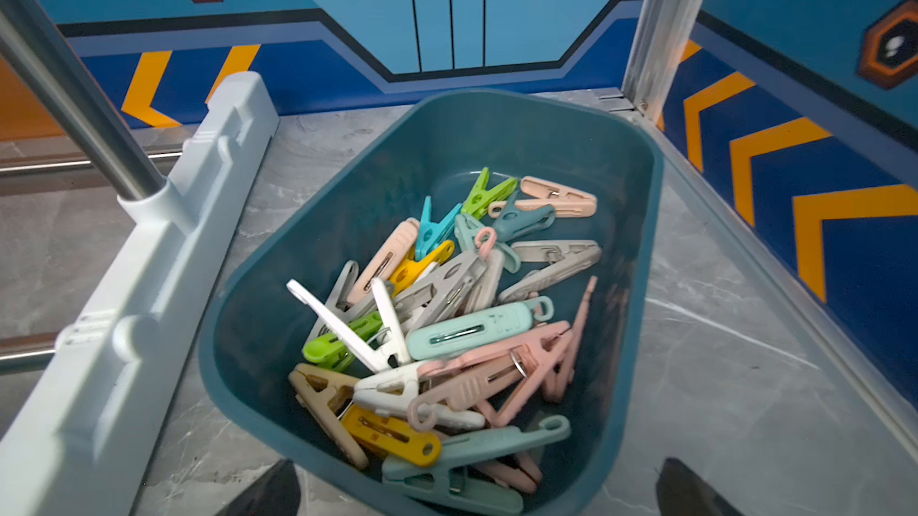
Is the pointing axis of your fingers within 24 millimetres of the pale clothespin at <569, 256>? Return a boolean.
false
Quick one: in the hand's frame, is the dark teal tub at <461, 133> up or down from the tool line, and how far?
52 millimetres up
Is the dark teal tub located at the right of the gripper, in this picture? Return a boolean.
false
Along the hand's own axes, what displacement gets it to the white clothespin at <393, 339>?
44 millimetres to the left; 21 millimetres down; 86 millimetres forward
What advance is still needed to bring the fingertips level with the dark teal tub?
240 millimetres
